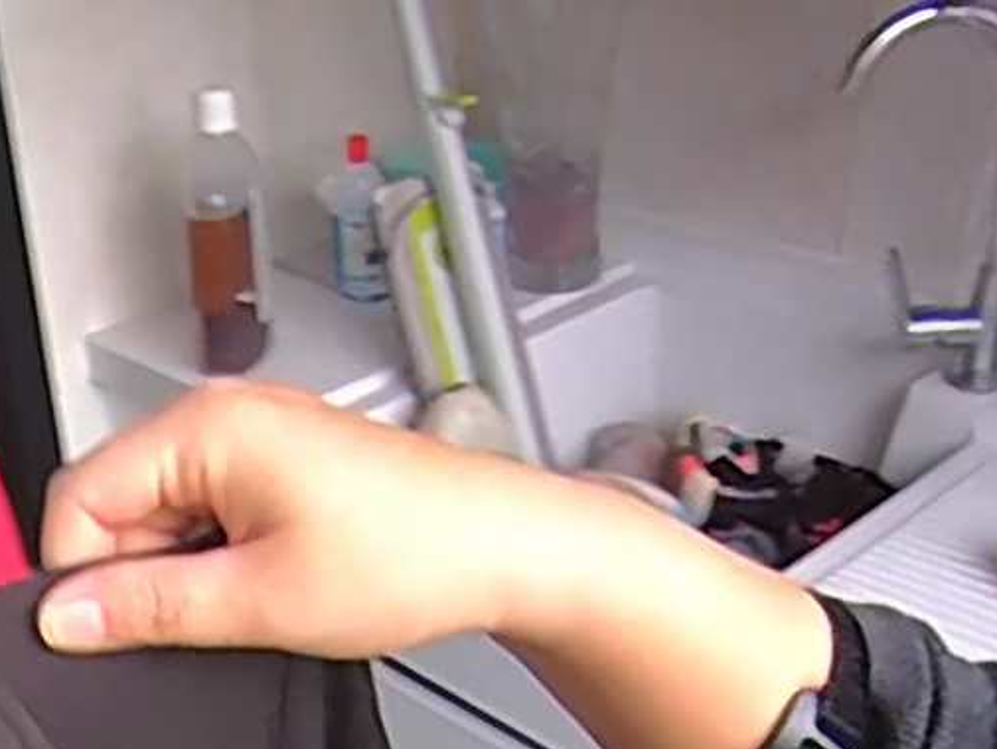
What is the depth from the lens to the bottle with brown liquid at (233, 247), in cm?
132.8
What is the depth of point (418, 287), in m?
1.299
